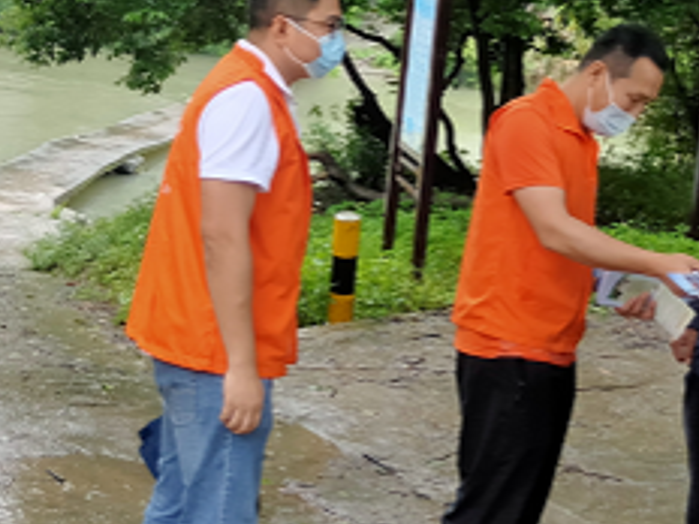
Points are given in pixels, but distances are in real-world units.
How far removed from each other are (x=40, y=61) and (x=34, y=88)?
21.3 metres

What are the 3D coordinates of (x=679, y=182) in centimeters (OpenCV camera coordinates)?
(325, -79, 1516)

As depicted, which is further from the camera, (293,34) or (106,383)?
(106,383)

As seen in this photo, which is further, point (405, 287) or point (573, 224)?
point (405, 287)

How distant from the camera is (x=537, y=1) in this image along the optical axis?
44.6ft

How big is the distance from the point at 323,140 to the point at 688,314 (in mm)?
12651

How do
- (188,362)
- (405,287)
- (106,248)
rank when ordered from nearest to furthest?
1. (188,362)
2. (405,287)
3. (106,248)

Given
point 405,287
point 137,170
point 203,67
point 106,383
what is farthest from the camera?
point 203,67

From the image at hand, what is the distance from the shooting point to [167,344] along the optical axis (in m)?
3.66

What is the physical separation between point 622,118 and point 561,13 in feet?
35.0

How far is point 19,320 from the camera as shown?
34.7 feet

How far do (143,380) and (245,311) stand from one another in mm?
5333

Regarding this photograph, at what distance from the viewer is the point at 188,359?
362cm

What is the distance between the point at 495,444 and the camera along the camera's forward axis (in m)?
4.23

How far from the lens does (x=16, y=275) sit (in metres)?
13.2

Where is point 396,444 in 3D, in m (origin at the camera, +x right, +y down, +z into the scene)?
(0.22, 0.84, 7.23)

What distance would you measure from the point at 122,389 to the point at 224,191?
508 cm

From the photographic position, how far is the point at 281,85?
372cm

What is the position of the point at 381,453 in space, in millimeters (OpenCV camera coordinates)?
(145, 865, 7061)

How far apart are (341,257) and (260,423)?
618 cm

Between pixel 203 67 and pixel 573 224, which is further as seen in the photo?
pixel 203 67

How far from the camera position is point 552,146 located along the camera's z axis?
416cm

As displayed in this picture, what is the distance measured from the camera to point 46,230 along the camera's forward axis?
16.4m
